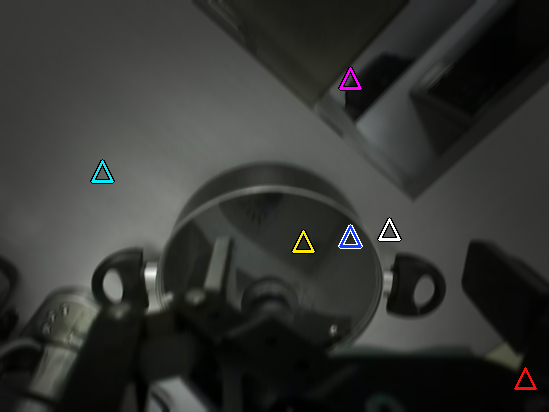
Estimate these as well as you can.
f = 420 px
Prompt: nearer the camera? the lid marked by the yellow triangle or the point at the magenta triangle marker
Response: the lid marked by the yellow triangle

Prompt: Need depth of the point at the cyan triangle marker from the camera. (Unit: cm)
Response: 51.3 cm

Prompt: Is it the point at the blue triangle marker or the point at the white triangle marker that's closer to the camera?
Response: the point at the blue triangle marker

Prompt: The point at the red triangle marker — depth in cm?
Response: 8.0 cm

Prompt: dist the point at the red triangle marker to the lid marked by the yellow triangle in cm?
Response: 36.4 cm

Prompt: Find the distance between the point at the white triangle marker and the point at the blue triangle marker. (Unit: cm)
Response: 13.7 cm

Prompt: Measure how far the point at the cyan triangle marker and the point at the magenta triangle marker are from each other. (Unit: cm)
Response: 95.7 cm

